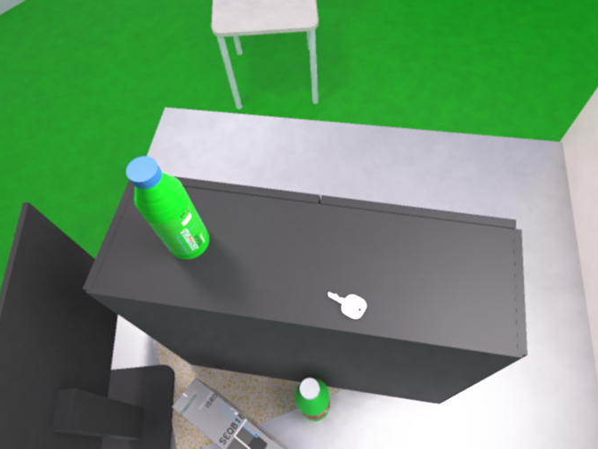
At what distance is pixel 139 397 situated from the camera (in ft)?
3.080

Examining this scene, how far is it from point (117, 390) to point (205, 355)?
24.4cm

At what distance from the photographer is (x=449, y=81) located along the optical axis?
227.9cm

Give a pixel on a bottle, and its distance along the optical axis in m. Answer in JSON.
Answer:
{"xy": [167, 208], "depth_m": 0.480}

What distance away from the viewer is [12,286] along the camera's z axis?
61.6cm

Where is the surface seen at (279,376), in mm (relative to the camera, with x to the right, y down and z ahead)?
(-37, 302, 911)

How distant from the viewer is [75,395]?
27.06 inches

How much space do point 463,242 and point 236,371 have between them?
588 mm

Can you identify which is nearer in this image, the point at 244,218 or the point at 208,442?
the point at 244,218

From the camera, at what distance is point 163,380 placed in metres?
0.951

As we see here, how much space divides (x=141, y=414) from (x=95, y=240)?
124.5 cm

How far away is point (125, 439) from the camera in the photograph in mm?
891

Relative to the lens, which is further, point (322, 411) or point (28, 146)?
point (28, 146)

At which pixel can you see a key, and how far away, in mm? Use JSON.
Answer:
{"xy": [351, 305], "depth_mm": 534}

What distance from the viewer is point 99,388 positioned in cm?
81.3

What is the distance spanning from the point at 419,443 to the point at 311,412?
25.5cm

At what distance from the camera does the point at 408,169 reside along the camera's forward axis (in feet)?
3.812

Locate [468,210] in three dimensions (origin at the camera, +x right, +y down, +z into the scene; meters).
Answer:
(0.419, -0.034, 1.094)

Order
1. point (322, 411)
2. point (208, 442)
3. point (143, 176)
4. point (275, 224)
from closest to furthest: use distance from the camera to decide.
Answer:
point (143, 176), point (275, 224), point (322, 411), point (208, 442)
